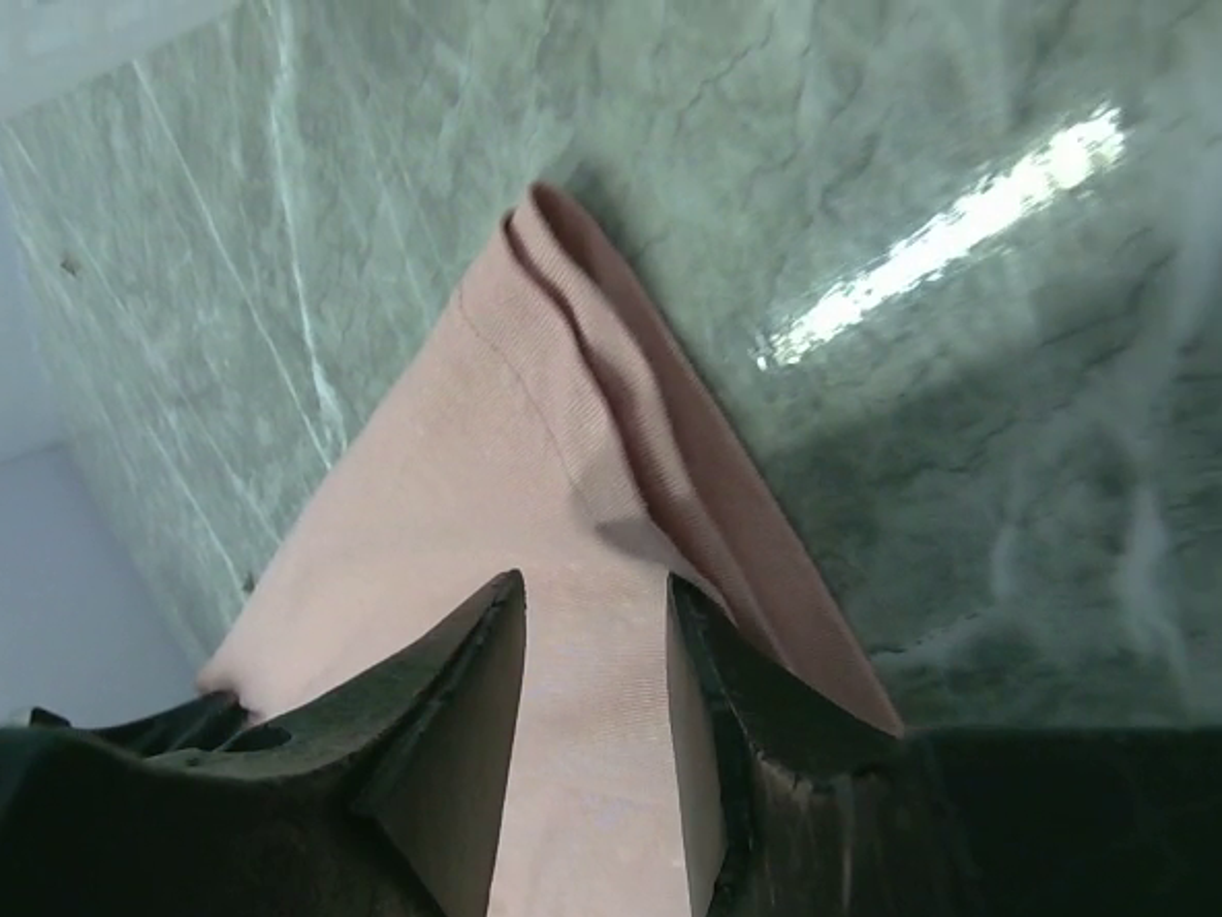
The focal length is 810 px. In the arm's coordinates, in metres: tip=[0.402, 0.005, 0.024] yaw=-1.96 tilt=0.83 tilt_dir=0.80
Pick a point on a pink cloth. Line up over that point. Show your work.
Pink cloth: at (554, 445)
Where the gripper would land: (631, 569)
Offset right in the picture ≈ -0.019 m
Offset up in the picture ≈ 0.020 m
Picture right, in the arm's axes = (cos(yaw), sin(yaw)) = (cos(-1.96), sin(-1.96)) = (-0.379, -0.925)
Picture up, in the arm's axes = (-sin(yaw), cos(yaw)) = (0.925, -0.379)
Move = offset right · picture right + offset up · picture up = -0.019 · (-0.379, -0.925) + 0.020 · (0.925, -0.379) = (0.026, 0.010) m
Goal = tip + move = (0.402, 0.005) + (0.026, 0.010) = (0.428, 0.015) m
Length of the move = √(0.026² + 0.010²) = 0.028 m
Lined up before moving (within 0.02 m)? 0.028 ≥ 0.02, so no
